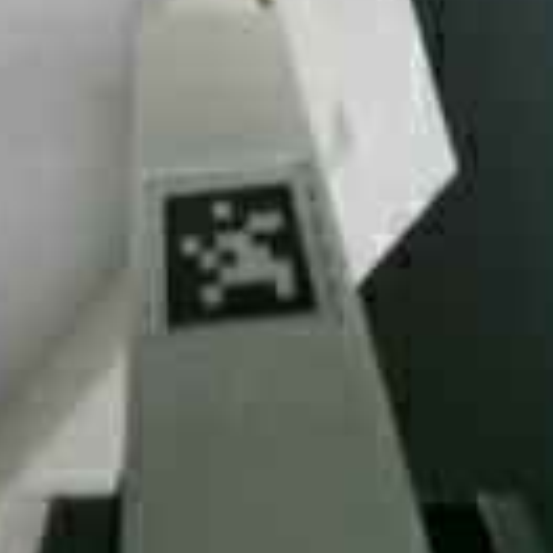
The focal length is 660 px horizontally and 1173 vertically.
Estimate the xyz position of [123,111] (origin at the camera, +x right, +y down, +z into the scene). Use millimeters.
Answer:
(-40, -25, 171)

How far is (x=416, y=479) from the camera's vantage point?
23.4 centimetres

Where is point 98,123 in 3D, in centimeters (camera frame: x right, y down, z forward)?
(-4.7, -2.3, 17.0)

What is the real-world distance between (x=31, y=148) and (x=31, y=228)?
1.3 cm

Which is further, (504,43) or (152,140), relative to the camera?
(504,43)

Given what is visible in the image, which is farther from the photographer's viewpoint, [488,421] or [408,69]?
[488,421]

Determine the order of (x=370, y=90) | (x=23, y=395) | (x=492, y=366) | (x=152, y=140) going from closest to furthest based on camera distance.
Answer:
(x=152, y=140)
(x=370, y=90)
(x=23, y=395)
(x=492, y=366)

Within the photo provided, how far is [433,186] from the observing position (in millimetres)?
170

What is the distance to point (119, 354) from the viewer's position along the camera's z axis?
16.9 centimetres

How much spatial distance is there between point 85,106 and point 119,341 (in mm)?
36

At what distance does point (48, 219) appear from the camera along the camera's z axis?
175 mm

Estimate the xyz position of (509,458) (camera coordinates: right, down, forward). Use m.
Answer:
(0.080, 0.035, 0.241)

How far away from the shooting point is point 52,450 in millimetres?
171

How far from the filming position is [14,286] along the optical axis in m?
0.178

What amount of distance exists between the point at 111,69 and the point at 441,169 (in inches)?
3.36

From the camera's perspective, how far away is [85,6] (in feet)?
0.530

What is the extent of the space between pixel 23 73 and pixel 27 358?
4.8cm

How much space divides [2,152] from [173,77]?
76 mm

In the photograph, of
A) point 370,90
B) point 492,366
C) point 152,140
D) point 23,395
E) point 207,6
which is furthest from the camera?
point 492,366

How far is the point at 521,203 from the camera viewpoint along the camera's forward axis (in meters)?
0.212

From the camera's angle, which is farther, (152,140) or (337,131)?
(337,131)

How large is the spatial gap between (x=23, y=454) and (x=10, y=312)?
0.074 feet

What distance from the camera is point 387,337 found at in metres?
0.215
